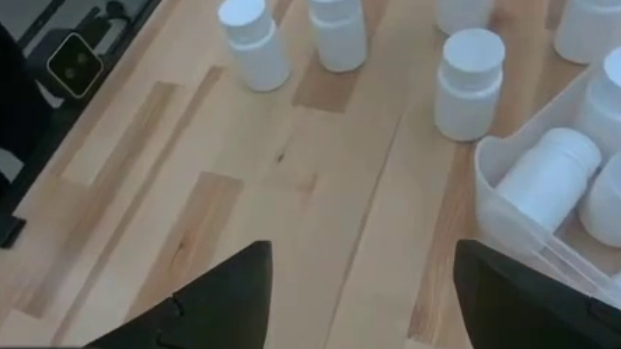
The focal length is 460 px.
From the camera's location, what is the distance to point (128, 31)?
1.475 feet

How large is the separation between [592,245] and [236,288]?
258 mm

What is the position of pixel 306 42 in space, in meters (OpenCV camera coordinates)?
(-0.004, -0.115, 0.398)

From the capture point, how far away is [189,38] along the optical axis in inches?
16.98

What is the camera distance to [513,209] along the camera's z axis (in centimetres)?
21.3

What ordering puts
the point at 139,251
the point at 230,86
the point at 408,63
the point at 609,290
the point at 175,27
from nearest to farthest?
the point at 609,290 < the point at 139,251 < the point at 408,63 < the point at 230,86 < the point at 175,27

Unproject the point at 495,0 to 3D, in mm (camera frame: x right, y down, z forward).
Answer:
(157, -147, 382)

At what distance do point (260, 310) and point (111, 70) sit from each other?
1.316ft

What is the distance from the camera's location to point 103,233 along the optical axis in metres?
0.339

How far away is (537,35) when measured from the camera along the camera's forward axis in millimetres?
354

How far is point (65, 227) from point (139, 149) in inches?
3.20

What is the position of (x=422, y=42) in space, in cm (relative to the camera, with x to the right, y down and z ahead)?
(9.2, -10.8, 37.2)

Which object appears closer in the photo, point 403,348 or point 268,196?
point 403,348

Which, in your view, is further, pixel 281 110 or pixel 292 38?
pixel 292 38

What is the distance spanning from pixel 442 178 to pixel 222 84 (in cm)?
20.2

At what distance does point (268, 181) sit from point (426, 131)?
0.121m

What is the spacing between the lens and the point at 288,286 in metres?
0.290

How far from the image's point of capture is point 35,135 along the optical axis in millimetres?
406

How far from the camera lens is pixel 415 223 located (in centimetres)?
29.5

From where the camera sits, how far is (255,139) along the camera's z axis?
0.355 metres

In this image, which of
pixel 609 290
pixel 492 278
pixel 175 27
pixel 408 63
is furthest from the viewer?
pixel 175 27

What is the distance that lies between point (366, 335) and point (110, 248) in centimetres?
19.4
